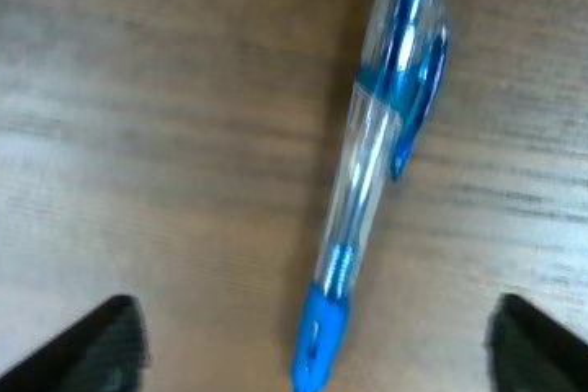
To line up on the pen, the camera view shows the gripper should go up.
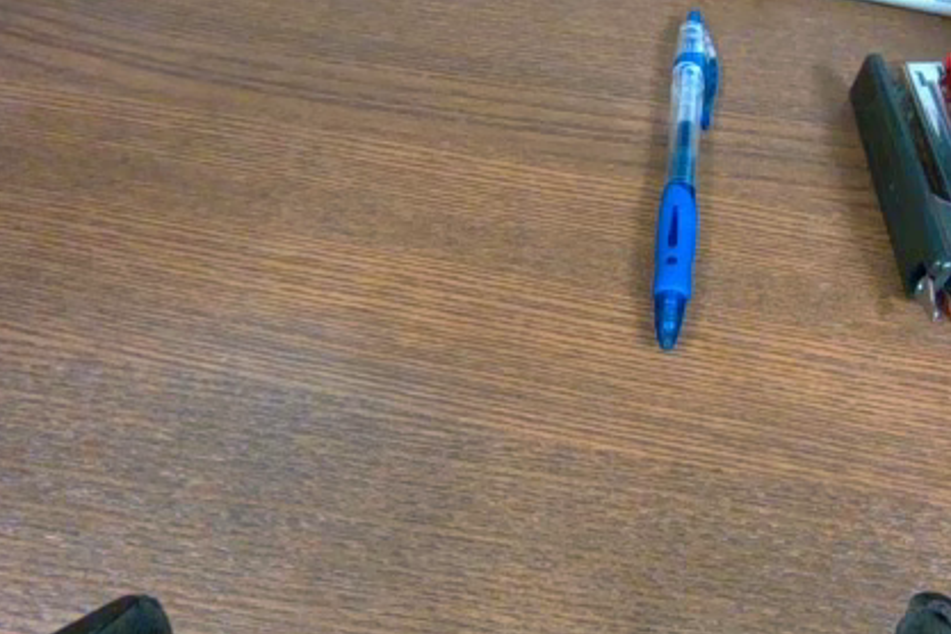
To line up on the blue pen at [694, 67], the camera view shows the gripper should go up.
